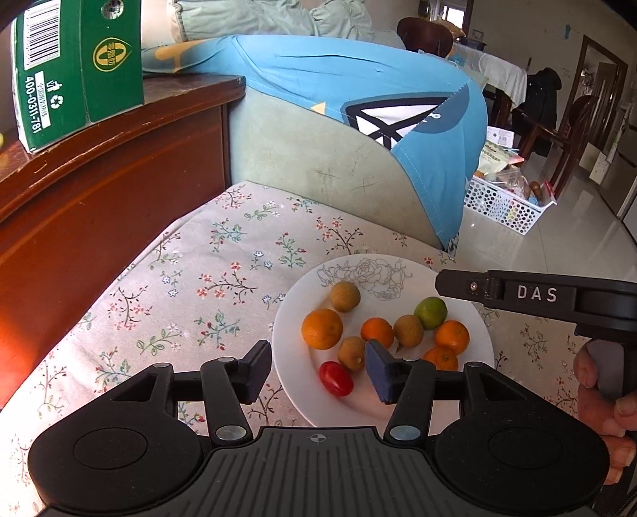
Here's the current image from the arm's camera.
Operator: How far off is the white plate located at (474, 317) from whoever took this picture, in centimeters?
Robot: 27.0 centimeters
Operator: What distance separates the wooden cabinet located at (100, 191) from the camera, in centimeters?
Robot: 21.9 centimeters
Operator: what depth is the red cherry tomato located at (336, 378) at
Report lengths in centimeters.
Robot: 21.4 centimeters
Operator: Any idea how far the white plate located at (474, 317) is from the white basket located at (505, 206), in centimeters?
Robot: 101.4 centimeters
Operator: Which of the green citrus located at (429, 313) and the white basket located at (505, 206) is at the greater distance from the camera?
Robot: the white basket
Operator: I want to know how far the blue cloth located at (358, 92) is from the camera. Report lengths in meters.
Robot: 0.274 meters
